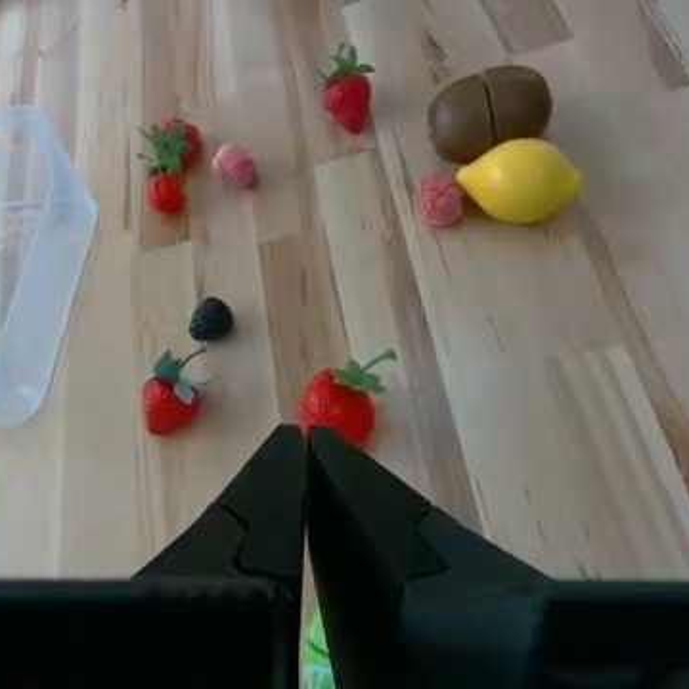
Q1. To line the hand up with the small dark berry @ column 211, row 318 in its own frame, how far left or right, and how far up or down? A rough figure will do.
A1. left: 1 in and down: 2 in

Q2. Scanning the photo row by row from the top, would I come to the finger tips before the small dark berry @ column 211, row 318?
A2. no

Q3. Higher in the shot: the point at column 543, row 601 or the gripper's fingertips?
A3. the gripper's fingertips

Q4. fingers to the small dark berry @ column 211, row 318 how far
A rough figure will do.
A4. around 10 in

